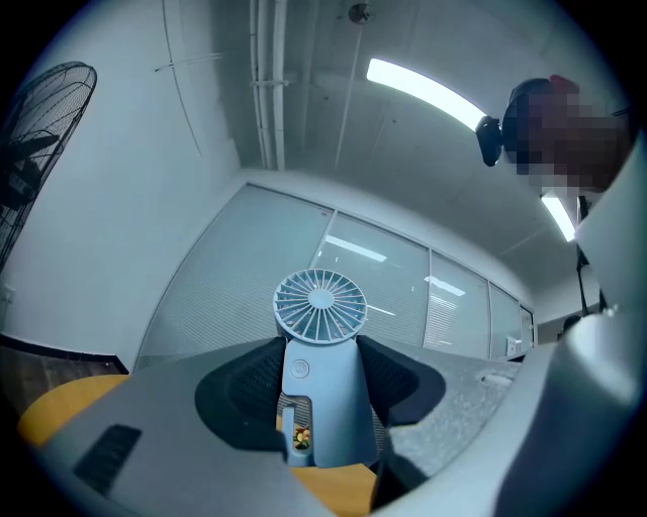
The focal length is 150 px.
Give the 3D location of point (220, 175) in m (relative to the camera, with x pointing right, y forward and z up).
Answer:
(-1.177, 1.466, 0.988)

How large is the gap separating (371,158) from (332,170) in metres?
0.703

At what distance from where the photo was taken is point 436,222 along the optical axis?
5.511 feet

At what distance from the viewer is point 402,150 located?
173.3 cm

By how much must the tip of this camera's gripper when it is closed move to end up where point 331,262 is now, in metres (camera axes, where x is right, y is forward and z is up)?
(0.073, 1.188, 0.029)

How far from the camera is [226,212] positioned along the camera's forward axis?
55.82 inches

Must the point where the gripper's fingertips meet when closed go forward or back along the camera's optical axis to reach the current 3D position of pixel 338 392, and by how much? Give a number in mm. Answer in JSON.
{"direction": "back", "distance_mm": 37}

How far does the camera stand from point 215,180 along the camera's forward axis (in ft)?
4.651

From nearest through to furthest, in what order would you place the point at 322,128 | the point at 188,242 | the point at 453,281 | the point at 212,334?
1. the point at 212,334
2. the point at 188,242
3. the point at 453,281
4. the point at 322,128

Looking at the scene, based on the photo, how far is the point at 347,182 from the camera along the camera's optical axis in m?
1.795

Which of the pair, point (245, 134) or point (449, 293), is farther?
point (245, 134)

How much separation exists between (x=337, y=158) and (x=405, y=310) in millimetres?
1851

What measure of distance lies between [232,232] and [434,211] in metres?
2.475

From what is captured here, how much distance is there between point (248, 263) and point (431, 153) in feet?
8.563

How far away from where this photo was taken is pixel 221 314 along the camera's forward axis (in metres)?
0.998

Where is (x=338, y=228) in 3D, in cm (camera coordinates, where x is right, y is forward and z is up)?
(16.1, 146.5, 29.9)

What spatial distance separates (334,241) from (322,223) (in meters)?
0.233

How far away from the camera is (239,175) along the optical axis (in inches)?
66.22

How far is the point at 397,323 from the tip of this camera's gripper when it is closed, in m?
1.260

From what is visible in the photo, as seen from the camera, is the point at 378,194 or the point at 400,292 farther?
the point at 378,194

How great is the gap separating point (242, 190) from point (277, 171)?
1.719ft

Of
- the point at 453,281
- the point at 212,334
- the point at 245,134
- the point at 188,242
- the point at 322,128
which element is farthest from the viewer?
the point at 322,128

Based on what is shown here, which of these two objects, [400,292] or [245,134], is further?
[245,134]

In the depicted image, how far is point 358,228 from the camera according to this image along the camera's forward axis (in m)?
1.495

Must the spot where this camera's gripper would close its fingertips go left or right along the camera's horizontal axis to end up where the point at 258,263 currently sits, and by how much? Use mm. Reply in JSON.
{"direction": "left", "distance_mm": 536}

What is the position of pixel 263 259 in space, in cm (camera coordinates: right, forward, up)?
(-49.2, 124.3, 0.2)

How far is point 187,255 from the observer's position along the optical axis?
1158mm
